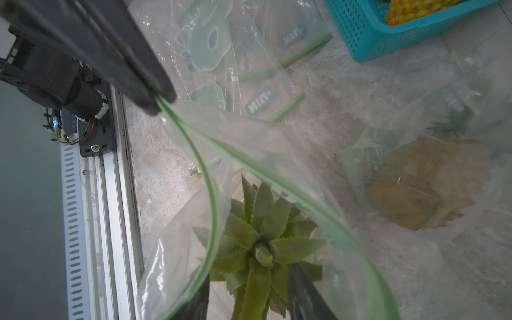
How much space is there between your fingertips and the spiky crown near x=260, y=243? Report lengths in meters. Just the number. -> 0.025
